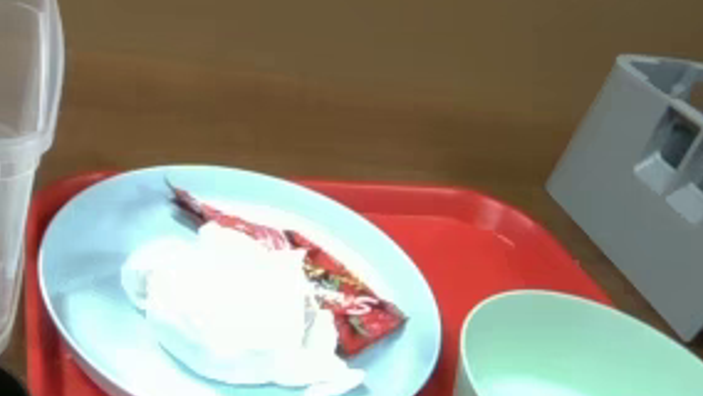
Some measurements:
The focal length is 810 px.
### How far off is the surface at (436, 355) from whoever took this picture? Round it.
0.36m.

### I need the actual distance from the plate @ (92, 275) to the surface at (209, 179), not the on-screen one. Round it.
0.09m.

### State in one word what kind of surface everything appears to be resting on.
Table

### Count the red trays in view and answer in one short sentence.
There is one red tray.

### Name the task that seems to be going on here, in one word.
Cleanup

